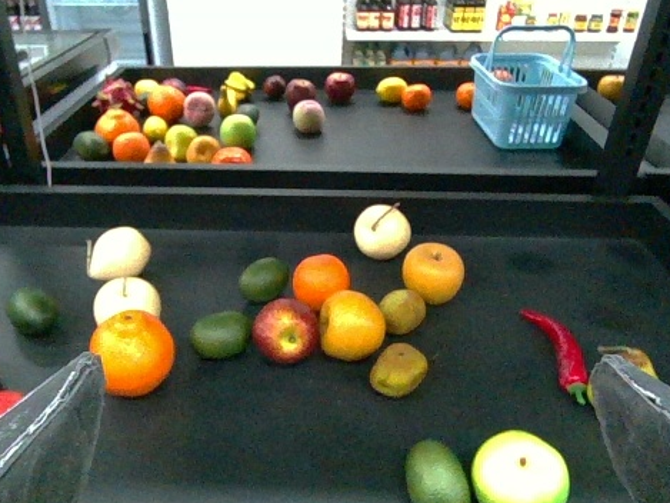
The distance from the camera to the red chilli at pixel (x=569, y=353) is 713 mm.
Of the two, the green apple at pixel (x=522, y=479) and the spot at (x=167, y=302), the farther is the spot at (x=167, y=302).
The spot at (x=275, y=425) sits 626 mm from the camera.
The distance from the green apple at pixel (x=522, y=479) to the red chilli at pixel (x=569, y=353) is 242 mm.
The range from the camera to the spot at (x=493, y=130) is 1386 mm.
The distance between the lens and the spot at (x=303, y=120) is 1396 mm.
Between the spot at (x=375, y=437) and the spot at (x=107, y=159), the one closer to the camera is the spot at (x=375, y=437).
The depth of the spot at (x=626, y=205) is 988 mm.
